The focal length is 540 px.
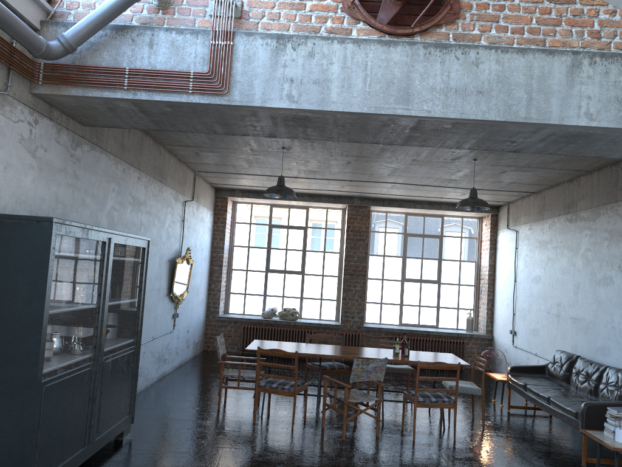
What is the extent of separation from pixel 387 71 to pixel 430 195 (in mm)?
7548

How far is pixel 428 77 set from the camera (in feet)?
15.5

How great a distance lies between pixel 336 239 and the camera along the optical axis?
13765 millimetres

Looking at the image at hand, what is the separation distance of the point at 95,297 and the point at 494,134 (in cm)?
408

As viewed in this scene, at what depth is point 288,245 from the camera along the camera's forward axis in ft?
45.2

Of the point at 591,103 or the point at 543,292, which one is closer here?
the point at 591,103

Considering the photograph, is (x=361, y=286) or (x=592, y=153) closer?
(x=592, y=153)

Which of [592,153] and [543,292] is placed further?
[543,292]

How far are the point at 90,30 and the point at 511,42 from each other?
145 inches

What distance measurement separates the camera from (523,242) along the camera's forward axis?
36.5 ft

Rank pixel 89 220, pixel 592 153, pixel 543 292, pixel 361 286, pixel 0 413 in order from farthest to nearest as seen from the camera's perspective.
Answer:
pixel 361 286
pixel 543 292
pixel 89 220
pixel 592 153
pixel 0 413

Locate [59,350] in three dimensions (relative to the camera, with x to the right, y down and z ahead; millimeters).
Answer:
(-2082, 969, 4464)

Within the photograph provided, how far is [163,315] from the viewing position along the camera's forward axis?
9357 millimetres

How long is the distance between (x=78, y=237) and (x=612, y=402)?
603cm

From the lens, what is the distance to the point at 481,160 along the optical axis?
829 cm

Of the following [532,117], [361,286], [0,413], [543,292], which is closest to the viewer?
[0,413]

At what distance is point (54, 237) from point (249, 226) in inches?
379

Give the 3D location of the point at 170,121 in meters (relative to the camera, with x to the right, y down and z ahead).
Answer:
(-1.42, -1.13, 5.42)

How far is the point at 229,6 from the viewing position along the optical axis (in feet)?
16.0

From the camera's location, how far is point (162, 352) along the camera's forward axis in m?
9.44

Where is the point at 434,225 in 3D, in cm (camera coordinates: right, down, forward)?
(314, -21, 1375)

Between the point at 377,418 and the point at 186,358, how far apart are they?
221 inches

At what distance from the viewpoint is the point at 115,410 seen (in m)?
5.75
